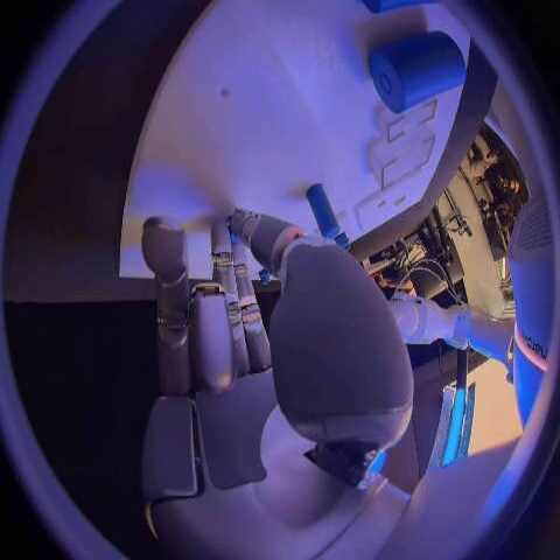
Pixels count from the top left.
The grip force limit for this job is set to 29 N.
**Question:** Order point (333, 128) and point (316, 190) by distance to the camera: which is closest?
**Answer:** point (333, 128)

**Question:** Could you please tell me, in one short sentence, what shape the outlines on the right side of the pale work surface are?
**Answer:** The outlines are roughly rectangular.

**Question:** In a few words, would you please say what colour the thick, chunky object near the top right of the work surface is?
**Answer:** Blue

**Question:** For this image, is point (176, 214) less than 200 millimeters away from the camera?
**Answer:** yes

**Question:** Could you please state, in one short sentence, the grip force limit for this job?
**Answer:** The grip force limit is 29 N.

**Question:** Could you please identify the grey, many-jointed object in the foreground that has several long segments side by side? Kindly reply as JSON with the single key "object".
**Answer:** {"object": "robotic hand"}

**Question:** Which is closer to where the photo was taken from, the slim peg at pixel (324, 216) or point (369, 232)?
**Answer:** the slim peg at pixel (324, 216)

